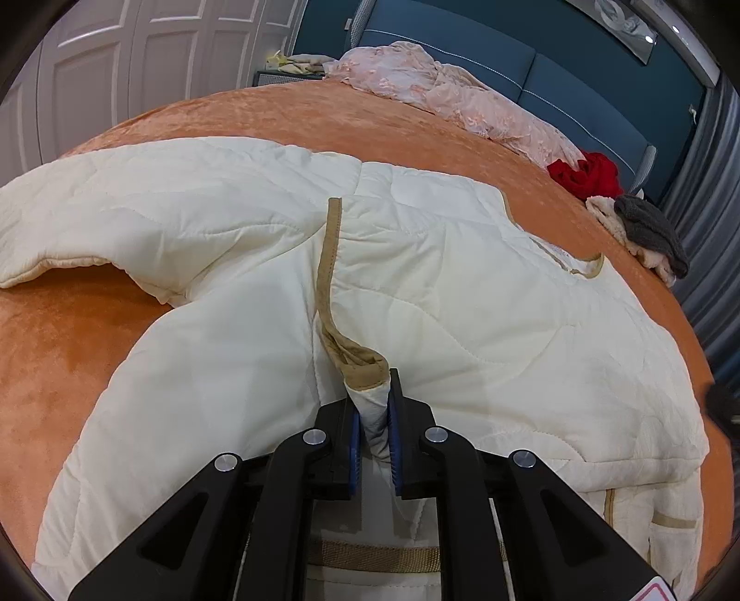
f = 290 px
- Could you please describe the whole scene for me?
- A white quilted garment with tan trim lies spread out on an orange bed cover, and two black gripper fingers are pinching part of it. Farther back are a pale pink floral bedding item, a red cloth item and a dark grey one, near a blue headboard. White paneled doors stand on the left and grey curtains hang on the right.
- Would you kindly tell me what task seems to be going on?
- The gripper seems to be folding or arranging a white garment on a bed.
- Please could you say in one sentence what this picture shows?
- It shows a black two-fingered gripper holding the tan-edged fabric of a white quilted garment on a bed.
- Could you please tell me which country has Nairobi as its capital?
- Kenya
- I'm checking: the pink blanket at pixel (457, 99) further than 200 centimeters from the camera? Return a boolean.
- False
- What depth would a depth sensor at the camera report for the spot at (407, 95)? Answer in cm. No need to be exact.
- 89 centimeters.
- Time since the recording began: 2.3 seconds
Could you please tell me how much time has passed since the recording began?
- 2.3 seconds
